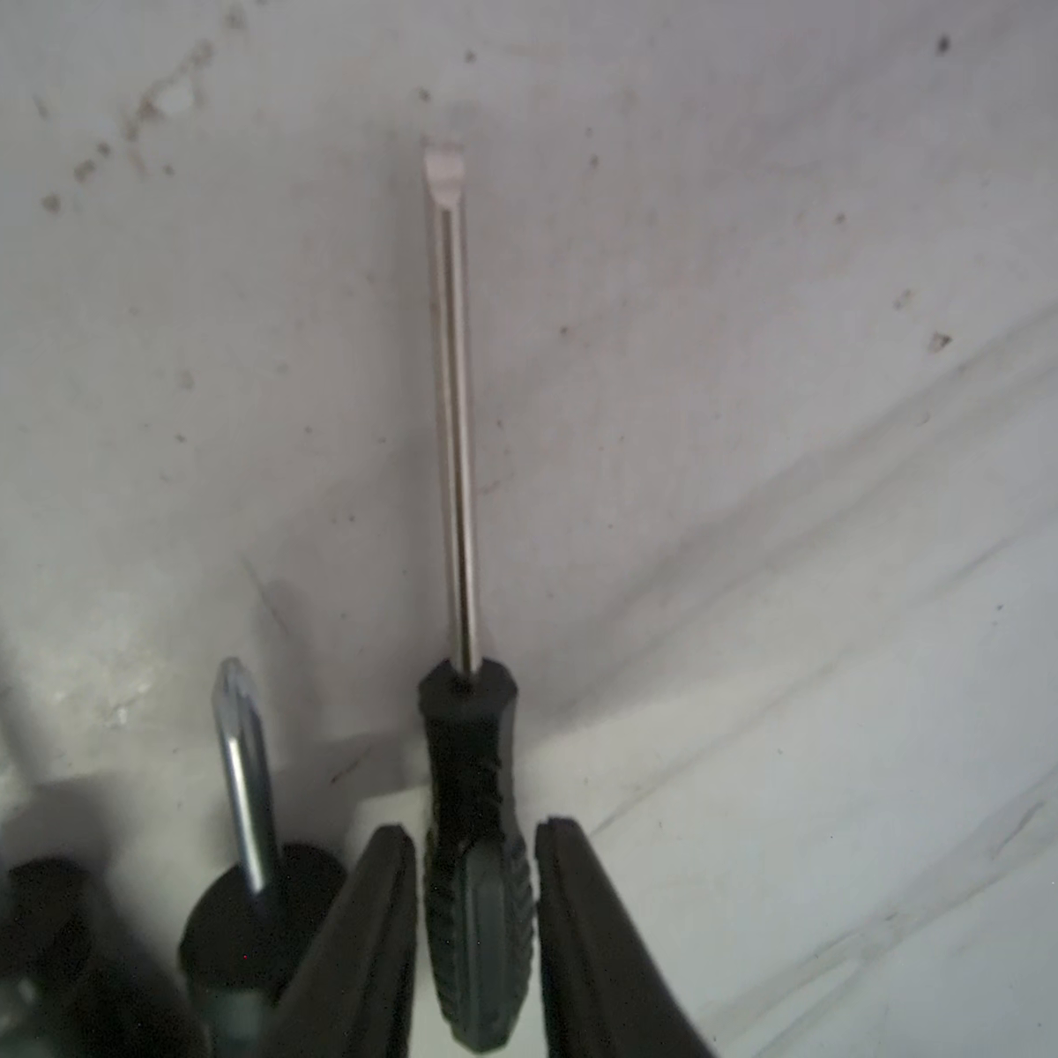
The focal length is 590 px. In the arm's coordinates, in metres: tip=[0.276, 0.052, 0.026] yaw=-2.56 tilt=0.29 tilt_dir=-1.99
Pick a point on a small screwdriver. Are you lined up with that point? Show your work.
Small screwdriver: at (480, 909)
Where the gripper would land: (477, 858)
Error right in the picture ≈ -0.002 m
Error up in the picture ≈ 0.001 m
Picture right, in the arm's axes = (cos(yaw), sin(yaw)) = (cos(-2.56), sin(-2.56)) = (-0.836, -0.549)
Picture up, in the arm's axes = (-sin(yaw), cos(yaw)) = (0.549, -0.836)
Move = error right × picture right + error up × picture up = -0.002 × (-0.836, -0.549) + 0.001 × (0.549, -0.836) = (0.002, 0.000) m
New position = tip + move = (0.276, 0.052) + (0.002, 0.000) = (0.278, 0.052) m
Length of the move = √(0.002² + 0.000²) = 0.002 m
Lined up (within 0.02 m)? 0.002 < 0.02, so yes
